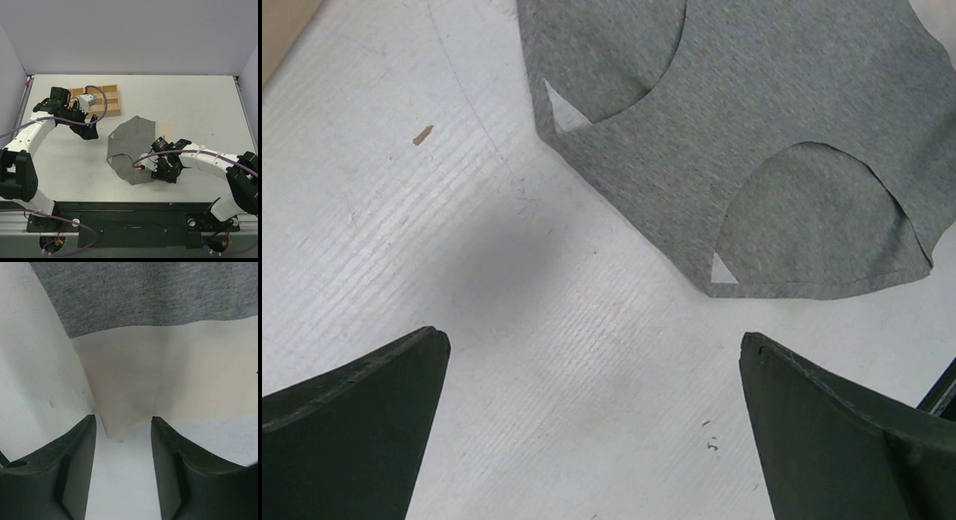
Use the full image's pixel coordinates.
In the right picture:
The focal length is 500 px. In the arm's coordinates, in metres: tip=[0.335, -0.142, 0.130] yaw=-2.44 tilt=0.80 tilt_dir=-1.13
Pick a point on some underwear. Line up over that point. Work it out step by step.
Underwear: at (782, 128)
Where the gripper would land: (542, 288)
Gap right in the picture ≈ 0.139 m
Gap up in the picture ≈ 0.090 m
Picture right, in the arm's axes = (cos(yaw), sin(yaw)) = (cos(-2.44), sin(-2.44)) = (-0.764, -0.645)
Picture up, in the arm's axes = (-sin(yaw), cos(yaw)) = (0.645, -0.764)
Move = gap right * picture right + gap up * picture up = 0.139 * (-0.764, -0.645) + 0.090 * (0.645, -0.764) = (-0.048, -0.158) m
Target = tip + move = (0.335, -0.142) + (-0.048, -0.158) = (0.287, -0.300) m
Length of the move = sqrt((-0.048)^2 + (-0.158)^2) = 0.165 m
Lined up already (within 0.02 m)? 0.165 >= 0.02, so no
